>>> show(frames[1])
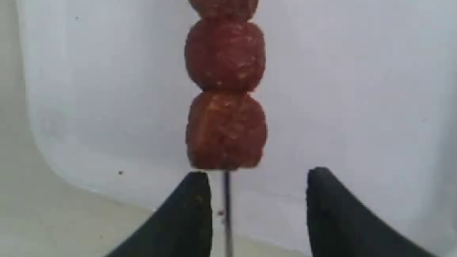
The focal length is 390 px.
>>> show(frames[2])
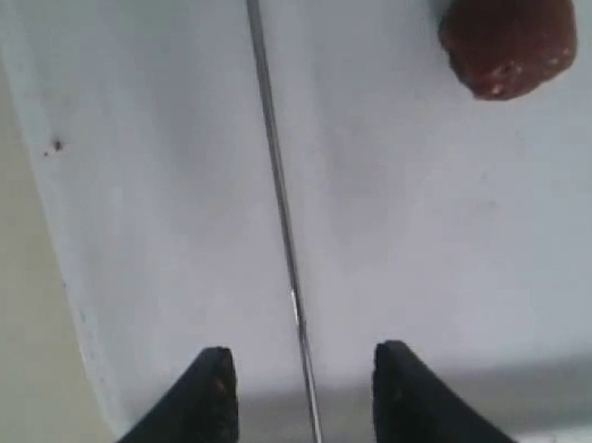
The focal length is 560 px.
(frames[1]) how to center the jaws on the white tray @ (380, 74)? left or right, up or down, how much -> right 43 millimetres, up 32 millimetres
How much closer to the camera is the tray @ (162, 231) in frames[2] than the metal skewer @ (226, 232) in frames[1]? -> 34 millimetres
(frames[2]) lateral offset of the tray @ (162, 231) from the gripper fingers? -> left 34 millimetres
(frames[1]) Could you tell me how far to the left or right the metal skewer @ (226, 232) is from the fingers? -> left 12 millimetres
